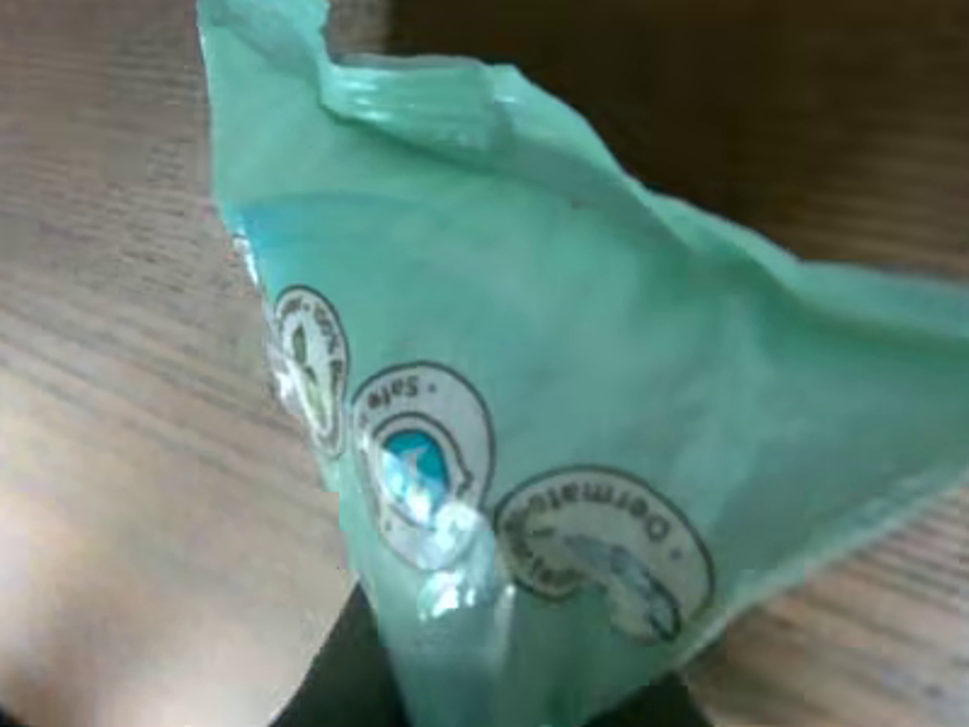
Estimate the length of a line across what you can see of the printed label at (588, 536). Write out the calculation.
True span ≈ 1.7 cm
Endpoints: (505, 500), (711, 591)
Span in the image = √((711 - 505)² + (591 - 500)²) = 225 px
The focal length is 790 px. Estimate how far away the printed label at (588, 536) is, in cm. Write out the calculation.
Depth = focal length × true span / span in the image = 790 × 1.7 / 225 = 6.0 cm
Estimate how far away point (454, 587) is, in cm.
6.3
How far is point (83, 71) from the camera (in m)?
0.122
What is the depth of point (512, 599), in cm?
6.2
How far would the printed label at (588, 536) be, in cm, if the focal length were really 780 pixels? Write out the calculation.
Depth = focal length × true span / span in the image = 780 × 1.7 / 225 = 5.9 cm
